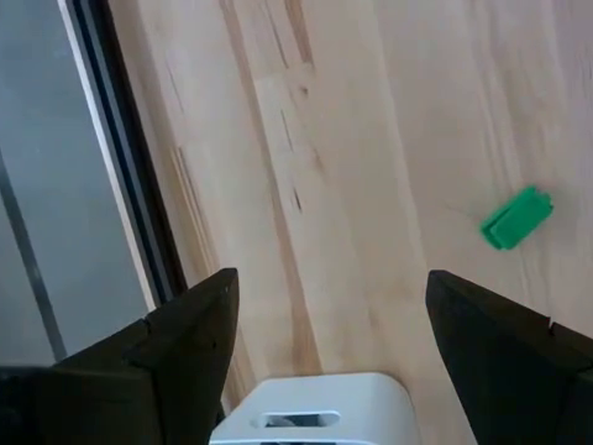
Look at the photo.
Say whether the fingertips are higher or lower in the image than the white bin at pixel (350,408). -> higher
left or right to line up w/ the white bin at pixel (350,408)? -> right
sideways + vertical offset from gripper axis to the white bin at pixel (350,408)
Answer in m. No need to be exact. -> right 0.02 metres, then down 0.13 metres
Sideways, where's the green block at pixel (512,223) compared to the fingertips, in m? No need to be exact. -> right 0.11 metres
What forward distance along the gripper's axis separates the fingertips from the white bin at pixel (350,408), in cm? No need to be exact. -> 9 centimetres
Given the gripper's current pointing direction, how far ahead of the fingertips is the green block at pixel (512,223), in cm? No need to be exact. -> 11 centimetres
